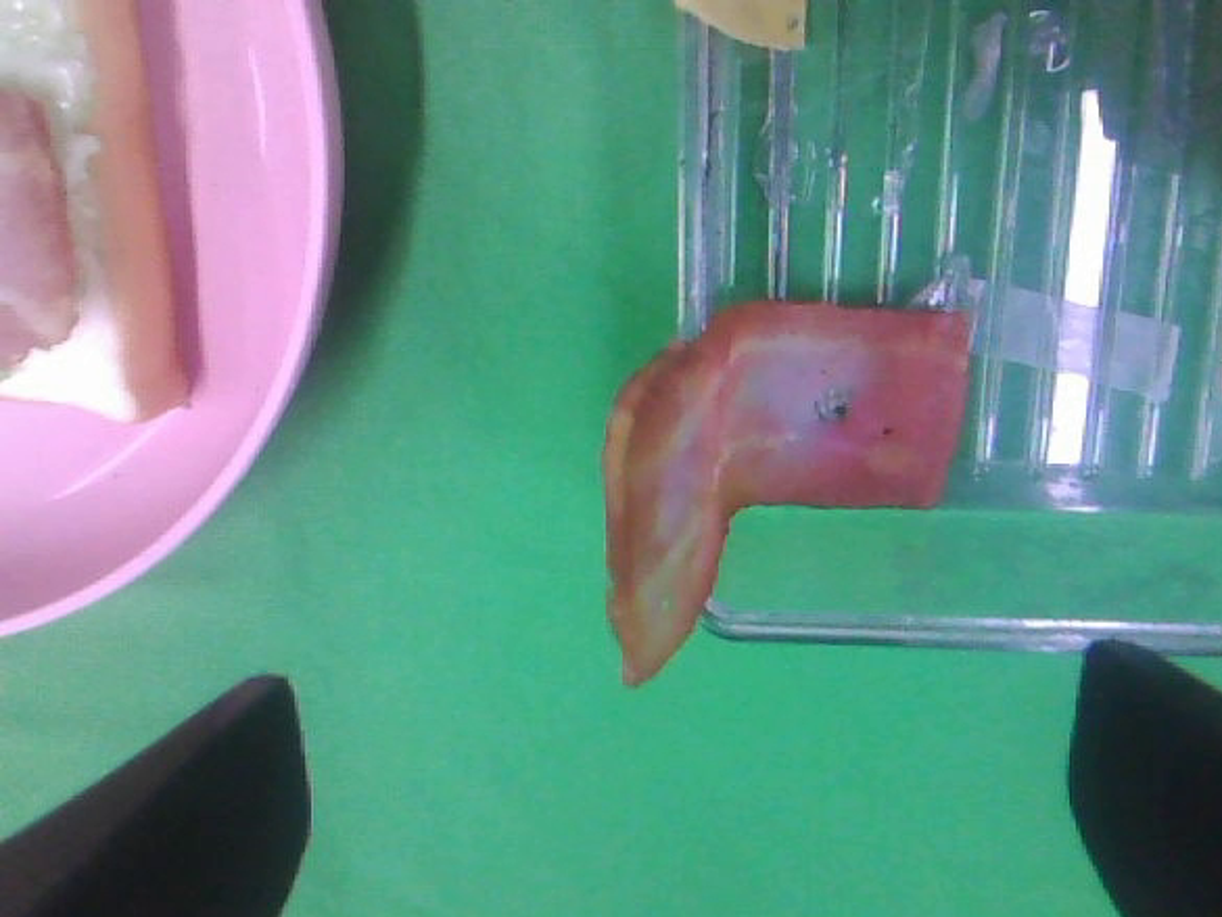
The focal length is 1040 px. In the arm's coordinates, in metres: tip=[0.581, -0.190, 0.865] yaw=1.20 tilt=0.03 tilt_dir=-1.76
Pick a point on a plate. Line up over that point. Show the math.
Plate: at (99, 500)
Spot straight below the gripper: (672, 618)
Error right in the image ≈ -0.123 m
Error up in the image ≈ -0.018 m (as if seen from straight overhead; perspective puts the point's pixel above the landing spot)
Image right, in the arm's axes = (cos(yaw), sin(yaw)) = (cos(1.20), sin(1.20)) = (0.362, 0.932)
Image up, in the arm's axes = (-sin(yaw), cos(yaw)) = (-0.932, 0.362)
Move = error right × image right + error up × image up = -0.123 × (0.362, 0.932) + (-0.018) × (-0.932, 0.362) = (-0.028, -0.121) m
Target = tip + move = (0.581, -0.190) + (-0.028, -0.121) = (0.553, -0.311) m
Length of the move = √((-0.028)² + (-0.121)²) = 0.124 m
Lined up before moving (within 0.02 m)? 0.124 ≥ 0.02, so no
